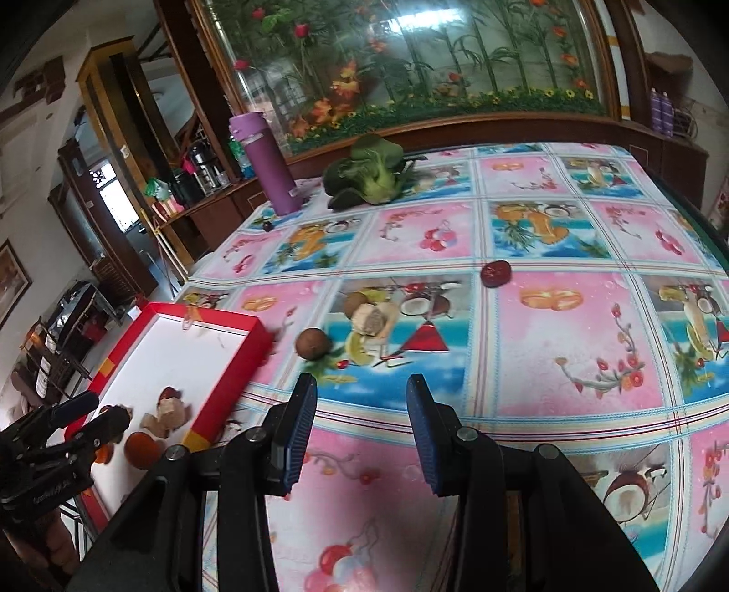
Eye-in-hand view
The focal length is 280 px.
Where in the image do you see a loose red date, and how far from the camera (in centimetres)? Write "N/A" for anything that's not in the picture.
(x=495, y=273), 19.8 centimetres
Say the depth of the spot at pixel (x=297, y=164).
125.7 centimetres
Locate a purple bottle with one point. Write "N/A" for anything that's not in the picture.
(x=269, y=164)
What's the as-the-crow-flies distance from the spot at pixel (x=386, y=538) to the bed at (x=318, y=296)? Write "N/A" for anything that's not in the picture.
N/A
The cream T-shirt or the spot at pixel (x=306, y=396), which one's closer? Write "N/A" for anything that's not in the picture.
N/A
Compare the depth of the spot at pixel (x=489, y=206) and the small dark fruit at (x=269, y=224). Which is farther? Write "N/A" for anything that's not in the picture.
the small dark fruit at (x=269, y=224)
